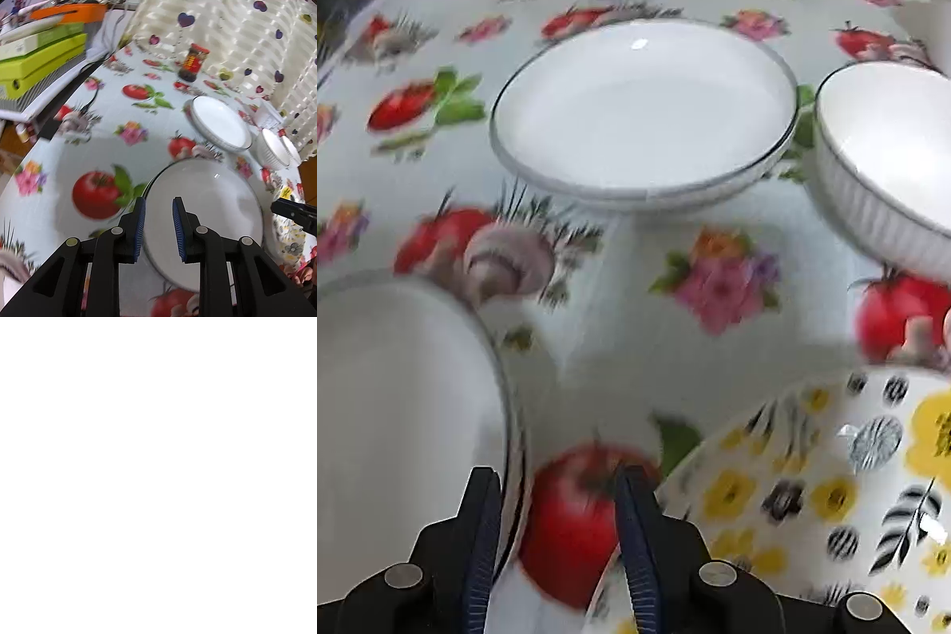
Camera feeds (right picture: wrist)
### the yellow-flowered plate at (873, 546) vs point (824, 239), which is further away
I think point (824, 239).

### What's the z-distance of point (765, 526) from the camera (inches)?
6.2in.

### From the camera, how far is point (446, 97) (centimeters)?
Looks like 34.1cm.

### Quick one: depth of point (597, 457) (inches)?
7.5in or so.

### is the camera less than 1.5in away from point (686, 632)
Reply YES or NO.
NO.

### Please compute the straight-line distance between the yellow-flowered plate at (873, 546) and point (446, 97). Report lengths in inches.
Close to 15.6in.

